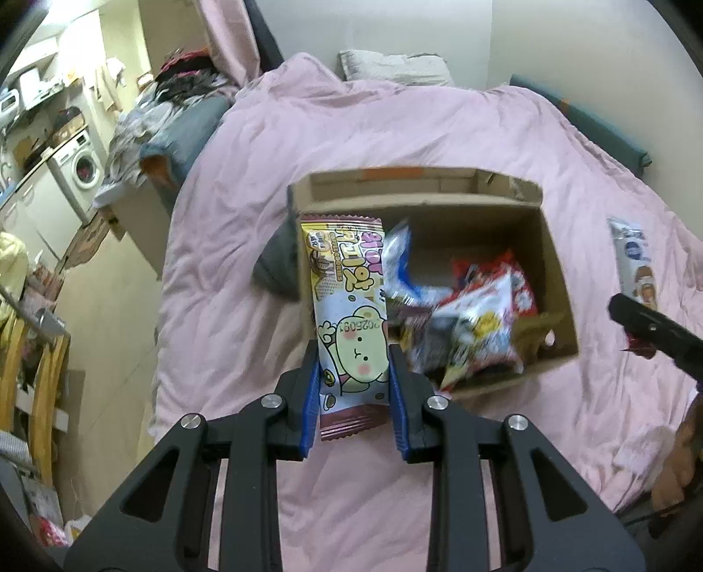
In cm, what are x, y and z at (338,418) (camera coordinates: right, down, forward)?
(-0.6, 5.3, 9.7)

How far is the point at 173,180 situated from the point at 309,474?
49.9cm

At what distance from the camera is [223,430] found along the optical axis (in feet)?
0.23

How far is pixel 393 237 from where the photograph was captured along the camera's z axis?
0.851ft

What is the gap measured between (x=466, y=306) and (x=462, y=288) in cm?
6.9

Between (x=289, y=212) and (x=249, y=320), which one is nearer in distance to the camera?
(x=249, y=320)

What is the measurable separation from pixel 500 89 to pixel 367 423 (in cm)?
137.9

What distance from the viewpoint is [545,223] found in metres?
0.25

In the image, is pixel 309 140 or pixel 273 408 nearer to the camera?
pixel 273 408

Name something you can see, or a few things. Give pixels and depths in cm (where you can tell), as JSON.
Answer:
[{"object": "open cardboard box", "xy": [554, 265], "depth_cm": 24.7}, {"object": "pink duvet", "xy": [395, 132], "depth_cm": 68.9}, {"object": "rice cake packet", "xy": [632, 260]}, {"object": "grey cloth", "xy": [274, 264], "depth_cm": 36.6}, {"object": "wafer snack packet", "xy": [347, 299], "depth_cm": 10.7}, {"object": "pillow", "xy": [395, 66], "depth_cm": 112.3}]

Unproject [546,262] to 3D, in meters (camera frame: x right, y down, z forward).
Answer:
(0.229, -0.024, 0.260)

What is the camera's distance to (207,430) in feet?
0.22

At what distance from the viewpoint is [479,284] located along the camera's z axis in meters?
0.26

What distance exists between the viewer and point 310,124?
0.70 meters

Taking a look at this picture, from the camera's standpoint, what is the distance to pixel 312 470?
22.7 centimetres

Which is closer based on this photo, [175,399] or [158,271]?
[175,399]

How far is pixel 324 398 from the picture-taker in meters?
0.10

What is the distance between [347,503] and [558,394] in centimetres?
28.6
